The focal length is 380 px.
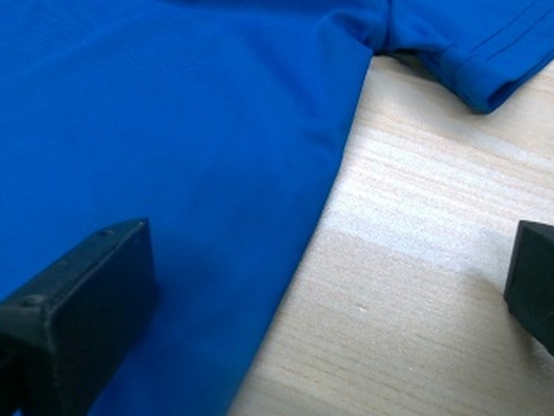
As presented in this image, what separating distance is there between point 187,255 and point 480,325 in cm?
8.0

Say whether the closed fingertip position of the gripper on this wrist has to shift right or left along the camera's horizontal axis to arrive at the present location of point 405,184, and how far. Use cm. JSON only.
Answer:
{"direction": "right", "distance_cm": 2.5}

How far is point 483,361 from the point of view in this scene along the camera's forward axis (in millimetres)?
90

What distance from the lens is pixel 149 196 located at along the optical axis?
115 millimetres

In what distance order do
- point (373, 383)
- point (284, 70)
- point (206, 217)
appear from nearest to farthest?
point (373, 383) < point (206, 217) < point (284, 70)

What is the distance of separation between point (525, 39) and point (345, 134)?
0.080m

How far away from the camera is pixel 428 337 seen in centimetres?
9.4

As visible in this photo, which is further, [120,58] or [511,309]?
[120,58]

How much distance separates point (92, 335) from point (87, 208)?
0.195 ft

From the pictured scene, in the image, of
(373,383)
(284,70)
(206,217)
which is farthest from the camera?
(284,70)

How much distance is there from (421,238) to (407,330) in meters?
0.026

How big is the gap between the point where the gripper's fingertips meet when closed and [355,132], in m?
0.035

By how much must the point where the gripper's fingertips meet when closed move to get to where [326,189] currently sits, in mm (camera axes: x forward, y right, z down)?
(1, 0, -12)

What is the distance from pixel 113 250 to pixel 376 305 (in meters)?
0.065

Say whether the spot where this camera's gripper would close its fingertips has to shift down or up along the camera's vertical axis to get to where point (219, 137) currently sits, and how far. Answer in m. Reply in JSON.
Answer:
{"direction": "up", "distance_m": 0.029}

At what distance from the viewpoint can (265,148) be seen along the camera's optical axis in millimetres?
120

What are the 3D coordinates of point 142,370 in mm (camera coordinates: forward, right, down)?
(81, -28, 34)

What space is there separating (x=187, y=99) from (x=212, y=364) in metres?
0.086

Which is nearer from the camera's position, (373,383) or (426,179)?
(373,383)

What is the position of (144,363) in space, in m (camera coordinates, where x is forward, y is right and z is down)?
(0.082, -0.028, 0.033)

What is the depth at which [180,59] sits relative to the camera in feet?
0.459

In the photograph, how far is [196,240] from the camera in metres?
0.107

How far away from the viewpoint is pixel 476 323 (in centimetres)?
9.4

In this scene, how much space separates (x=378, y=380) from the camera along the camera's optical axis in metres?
0.090

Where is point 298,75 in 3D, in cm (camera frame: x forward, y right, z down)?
(13.2, 0.8, -4.7)

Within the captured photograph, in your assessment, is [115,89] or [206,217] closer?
[206,217]

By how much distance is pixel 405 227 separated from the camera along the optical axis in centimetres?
10.7
